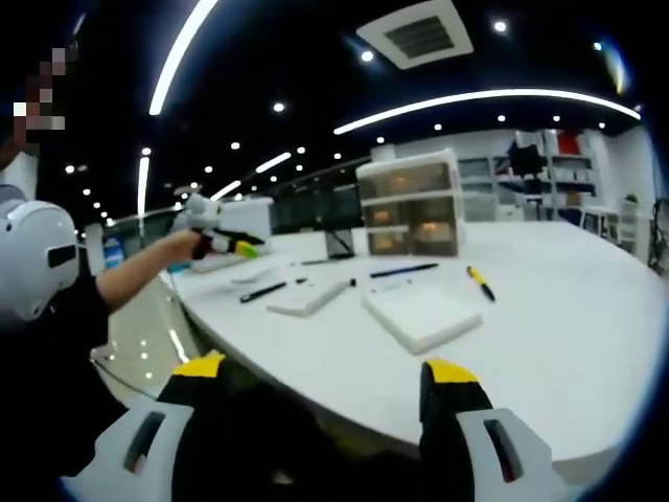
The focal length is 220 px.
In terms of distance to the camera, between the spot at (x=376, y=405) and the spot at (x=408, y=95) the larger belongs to the spot at (x=408, y=95).
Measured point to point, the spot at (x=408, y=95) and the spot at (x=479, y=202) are 2584 millimeters apart.
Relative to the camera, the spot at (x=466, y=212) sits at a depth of 1779 millimeters.
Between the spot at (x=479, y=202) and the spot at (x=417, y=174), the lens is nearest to the spot at (x=417, y=174).
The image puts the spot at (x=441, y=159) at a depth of 370 millimeters.
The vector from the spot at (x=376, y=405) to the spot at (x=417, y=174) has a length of 426 millimeters.
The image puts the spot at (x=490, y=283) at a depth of 265 millimeters.
